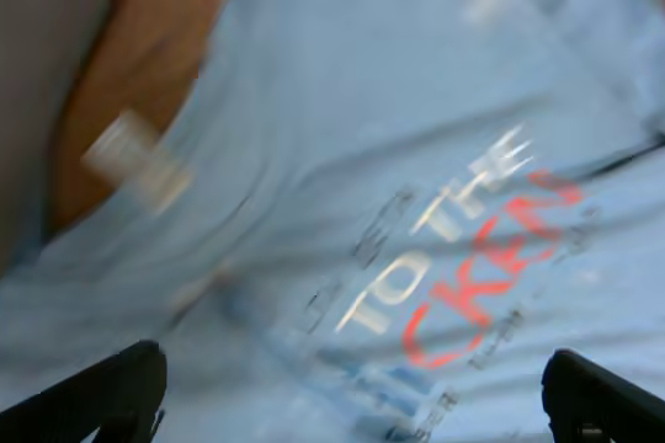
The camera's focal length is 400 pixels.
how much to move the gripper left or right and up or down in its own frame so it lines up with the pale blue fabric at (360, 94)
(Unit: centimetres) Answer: Right: 0.2 cm, up: 3.5 cm.
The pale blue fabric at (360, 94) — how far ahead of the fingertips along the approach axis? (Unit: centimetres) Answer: About 18.1 cm.
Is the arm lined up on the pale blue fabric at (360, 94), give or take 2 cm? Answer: No.
